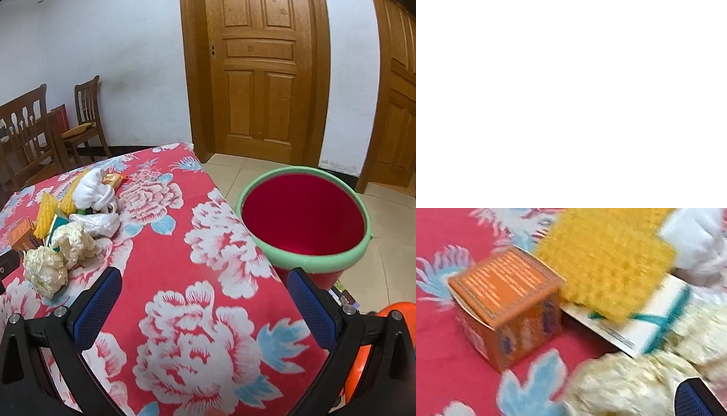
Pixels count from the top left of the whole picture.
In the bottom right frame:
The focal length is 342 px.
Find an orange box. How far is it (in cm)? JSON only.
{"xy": [506, 304], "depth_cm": 17.4}
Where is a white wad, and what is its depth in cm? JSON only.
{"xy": [699, 238], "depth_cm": 20.8}
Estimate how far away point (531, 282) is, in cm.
18.4
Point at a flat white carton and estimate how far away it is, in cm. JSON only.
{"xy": [647, 323], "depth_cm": 17.1}
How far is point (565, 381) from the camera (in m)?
0.191
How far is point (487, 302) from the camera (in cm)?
17.5
